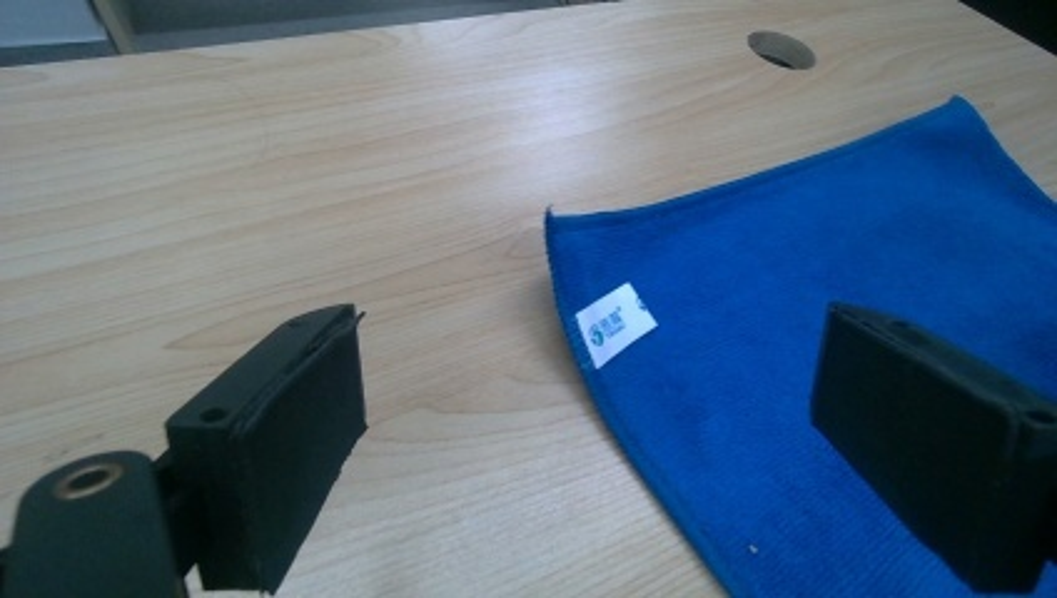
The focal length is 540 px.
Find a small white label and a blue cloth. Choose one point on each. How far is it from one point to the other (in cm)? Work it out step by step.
Small white label: pixel (614, 320), depth ≈ 20.3 cm
Blue cloth: pixel (901, 225), depth ≈ 27.4 cm
Difference in the image plane ≈ 16.4 cm
Depth difference = 27.4 - 20.3 = 7.1 cm
Straight-line distance = √(difference in the image plane² + depth difference²) = √(16.4² + 7.1²) = 17.9 cm
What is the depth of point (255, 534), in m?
0.066
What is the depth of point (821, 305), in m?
0.233
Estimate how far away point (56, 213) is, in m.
0.206
